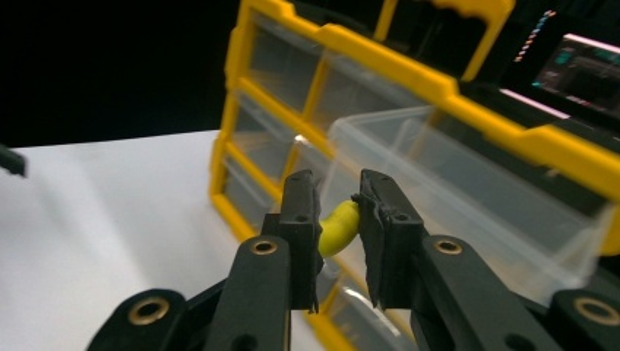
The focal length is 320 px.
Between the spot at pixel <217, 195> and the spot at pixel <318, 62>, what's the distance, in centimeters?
Close to 27.2 cm.
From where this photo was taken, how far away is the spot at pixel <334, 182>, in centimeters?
The spot at pixel <334, 182> sits about 18.4 cm away.
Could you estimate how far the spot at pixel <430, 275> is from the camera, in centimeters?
I'd say 6.5 cm.
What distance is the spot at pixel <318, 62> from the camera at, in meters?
Looks like 0.313 m.
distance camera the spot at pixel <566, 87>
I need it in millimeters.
That's 1251 mm.
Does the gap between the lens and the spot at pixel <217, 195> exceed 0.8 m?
nope
